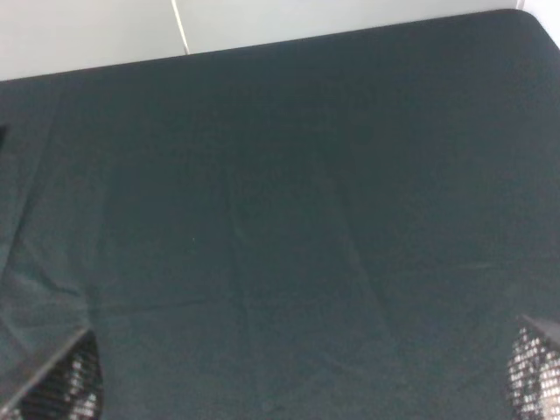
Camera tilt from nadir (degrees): 42°
